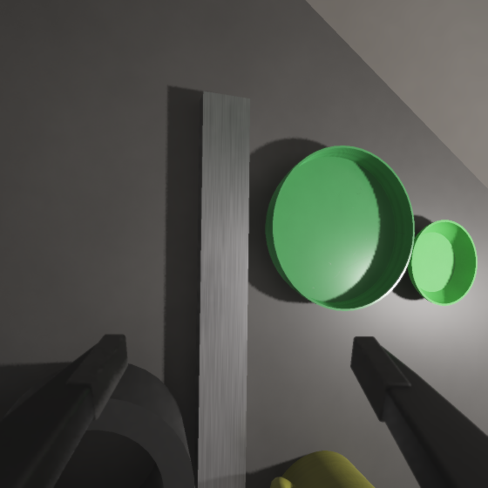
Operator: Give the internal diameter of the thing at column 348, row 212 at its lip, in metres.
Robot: 0.111
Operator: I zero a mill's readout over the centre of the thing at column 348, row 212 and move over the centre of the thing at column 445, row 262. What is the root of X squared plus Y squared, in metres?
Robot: 0.097
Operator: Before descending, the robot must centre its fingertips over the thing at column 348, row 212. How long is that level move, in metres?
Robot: 0.113
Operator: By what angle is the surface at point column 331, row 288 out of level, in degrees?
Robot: 0
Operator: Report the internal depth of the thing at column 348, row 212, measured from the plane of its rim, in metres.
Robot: 0.016
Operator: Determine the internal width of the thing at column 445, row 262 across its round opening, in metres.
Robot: 0.065
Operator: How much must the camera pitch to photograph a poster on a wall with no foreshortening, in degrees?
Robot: 73
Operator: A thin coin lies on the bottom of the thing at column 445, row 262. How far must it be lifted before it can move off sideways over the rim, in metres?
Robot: 0.012
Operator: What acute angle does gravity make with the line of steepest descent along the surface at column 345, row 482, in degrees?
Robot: 1
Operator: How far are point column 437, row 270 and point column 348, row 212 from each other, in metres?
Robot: 0.099
